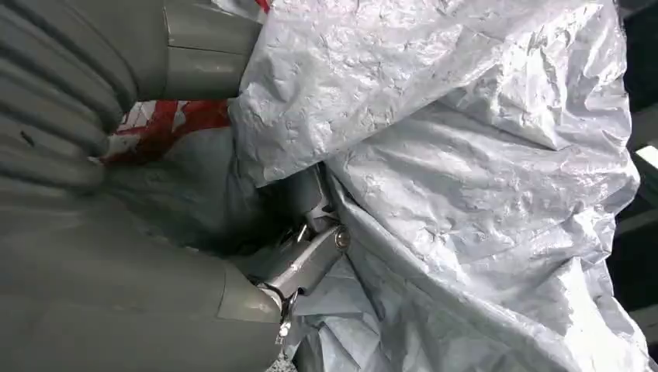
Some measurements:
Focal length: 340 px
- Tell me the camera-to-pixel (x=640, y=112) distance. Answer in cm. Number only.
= 32.2
